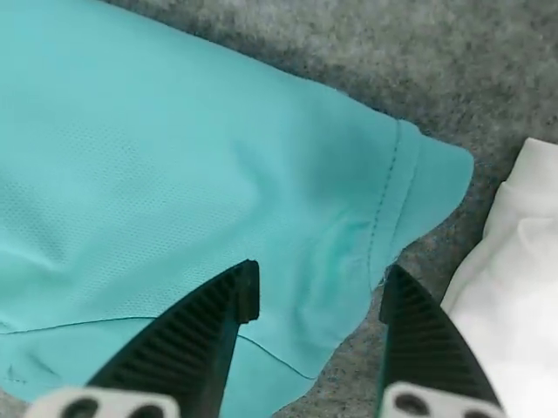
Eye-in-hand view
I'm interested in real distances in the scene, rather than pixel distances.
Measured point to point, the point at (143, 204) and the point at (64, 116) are 4.2 cm apart.
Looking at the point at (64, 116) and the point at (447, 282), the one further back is the point at (447, 282).
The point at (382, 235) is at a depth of 15.8 cm.
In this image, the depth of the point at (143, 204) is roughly 15.7 cm.
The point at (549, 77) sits 14.9 cm from the camera.
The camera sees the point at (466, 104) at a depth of 15.2 cm.
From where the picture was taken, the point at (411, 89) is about 15.0 cm away.
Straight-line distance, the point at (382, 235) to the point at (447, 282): 5.1 cm.
